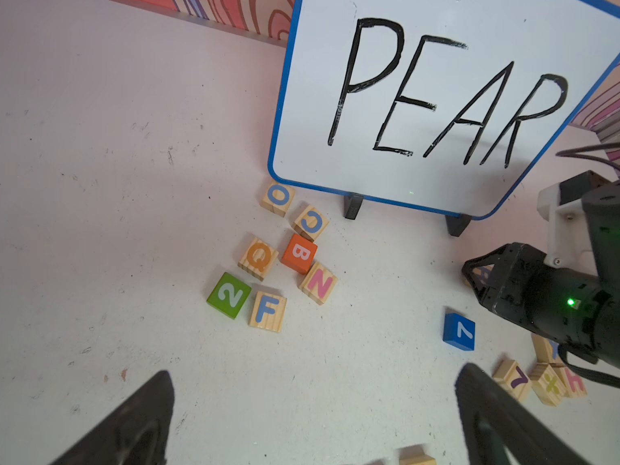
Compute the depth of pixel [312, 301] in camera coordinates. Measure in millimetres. Approximately 284 mm.
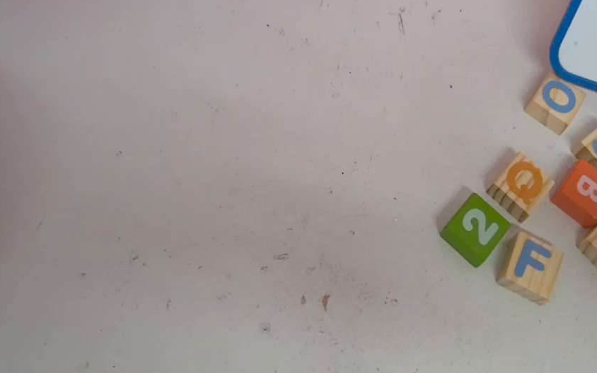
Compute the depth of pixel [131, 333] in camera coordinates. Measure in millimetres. Approximately 267 mm.
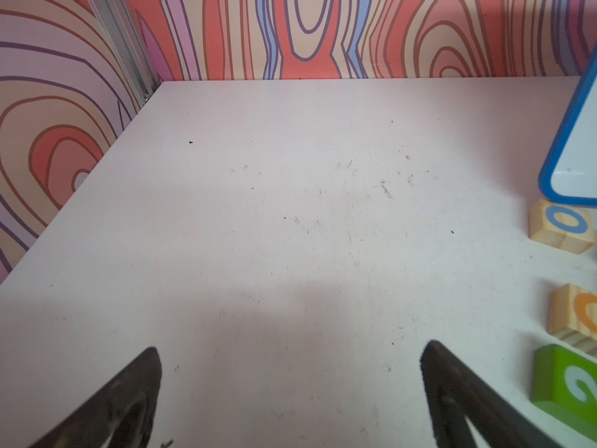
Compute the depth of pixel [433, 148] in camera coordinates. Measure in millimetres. Approximately 270 mm.
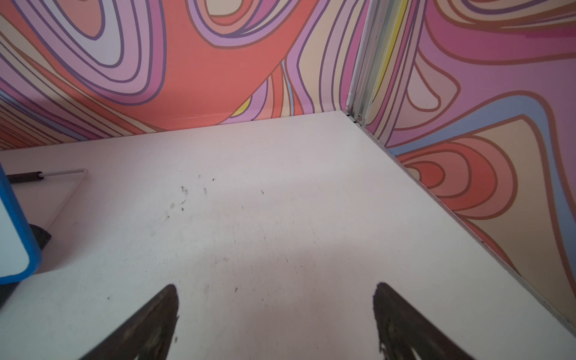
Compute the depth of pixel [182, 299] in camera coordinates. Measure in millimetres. Approximately 173 mm.
